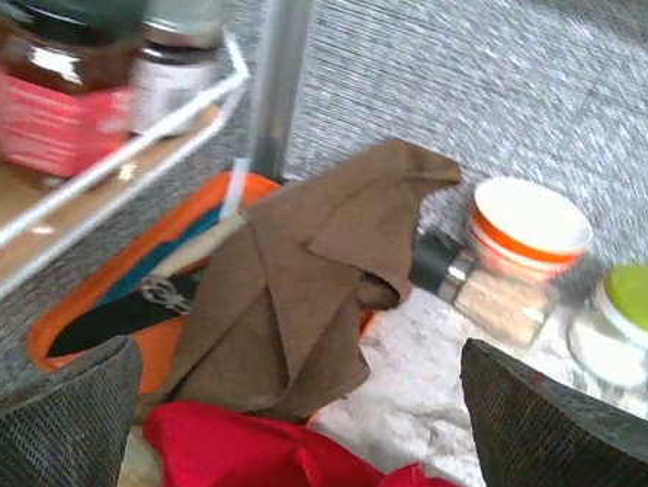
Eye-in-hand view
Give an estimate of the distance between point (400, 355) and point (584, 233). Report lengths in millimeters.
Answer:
217 millimeters
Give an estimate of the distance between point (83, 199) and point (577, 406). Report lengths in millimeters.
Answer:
214 millimeters
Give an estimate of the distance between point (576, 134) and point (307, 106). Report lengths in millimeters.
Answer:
282 millimeters
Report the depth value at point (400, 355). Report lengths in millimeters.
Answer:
483 millimeters
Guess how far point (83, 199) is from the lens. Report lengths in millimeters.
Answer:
244 millimeters
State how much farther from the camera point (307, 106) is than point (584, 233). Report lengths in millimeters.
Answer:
111 millimeters
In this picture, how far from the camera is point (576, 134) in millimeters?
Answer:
561 millimeters
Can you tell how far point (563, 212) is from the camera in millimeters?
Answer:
567 millimeters
